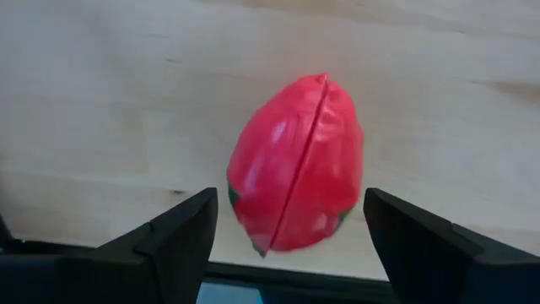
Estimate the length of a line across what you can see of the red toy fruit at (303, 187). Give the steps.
True size ≈ 5.2 cm
Edges: (273, 97), (321, 240)
Apparent size = √((321 - 273)² + (240 - 97)²) = 151 px
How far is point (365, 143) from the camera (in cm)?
12.4
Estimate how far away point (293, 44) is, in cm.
10.5
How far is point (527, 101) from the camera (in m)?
0.109
